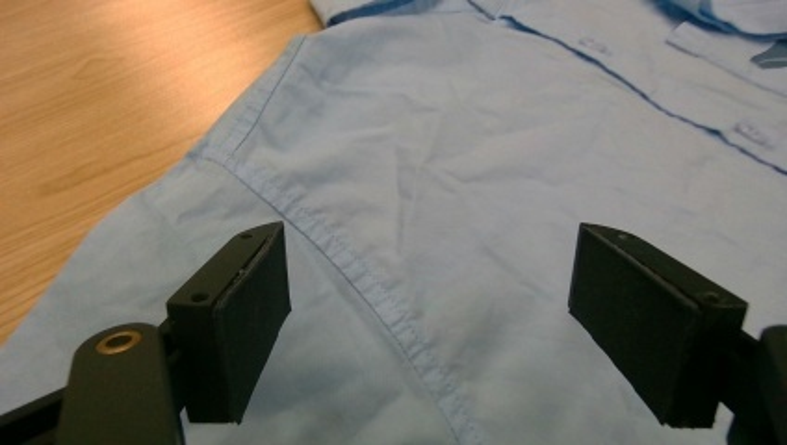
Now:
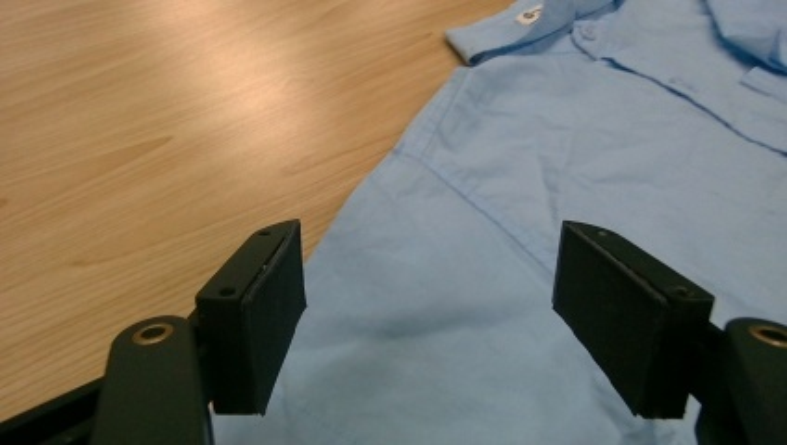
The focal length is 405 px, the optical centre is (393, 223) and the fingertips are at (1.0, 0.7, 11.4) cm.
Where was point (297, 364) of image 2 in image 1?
out of view
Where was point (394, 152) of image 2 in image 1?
[189, 157]
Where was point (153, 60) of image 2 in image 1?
out of view
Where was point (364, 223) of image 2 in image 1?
[109, 266]
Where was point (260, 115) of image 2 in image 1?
[33, 111]
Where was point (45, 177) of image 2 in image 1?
out of view
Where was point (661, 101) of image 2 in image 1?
[566, 68]
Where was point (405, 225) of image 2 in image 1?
[176, 263]
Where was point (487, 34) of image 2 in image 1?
out of view
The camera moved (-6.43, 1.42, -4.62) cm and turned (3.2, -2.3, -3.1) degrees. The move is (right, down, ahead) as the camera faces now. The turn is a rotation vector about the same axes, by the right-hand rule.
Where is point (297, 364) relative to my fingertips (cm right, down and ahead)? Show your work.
Match in image 1: out of view, so can't triangulate
Estimated depth ≈ 13.8 cm
Right of the camera = (x - centre x) × depth / focal length = (297 - 393) × 13.8 / 405 = -3.3 cm
Down from the camera = (y - centre y) × depth / focal length = (364 - 223) × 13.8 / 405 = 4.8 cm
From the fingertips = (right, down, depth) - fingertips = (-3.3, 4.8, 13.8) - (1.0, 0.7, 11.4) = (-4.3, 4.1, 2.4) cm
Between the fingers? no
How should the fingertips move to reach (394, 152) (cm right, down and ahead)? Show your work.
Match in image 1: (189, 157)
Lens distortion: small
Without the rotation = (189, 157) rotated by (-3.2, 2.3, 3.1) degrees = (214, 171)
Parallax in x = 214 - 394 = -180 px
Pixels from centre = 214 - 393 = -179 px
Depth = (focal length × move right - pixels from centre × move ahead) / parallax = (405 × (-6.43) - (-179) × (-4.62)) / (-180) = (-2604.15 - 826.98) / (-180) = -3431.13 / (-180) = 19.1 cm
Right of the camera = (x - centre x) × depth / focal length = (394 - 393) × 19.1 / 405 = 0.0 cm
Down from the camera = (y - centre y) × depth / focal length = (152 - 223) × 19.1 / 405 = -3.3 cm
From the fingertips = (right, down, depth) - fingertips = (0.0, -3.3, 19.1) - (1.0, 0.7, 11.4) = (-1.0, -4.0, 7.7) cm
Between the fingers? no
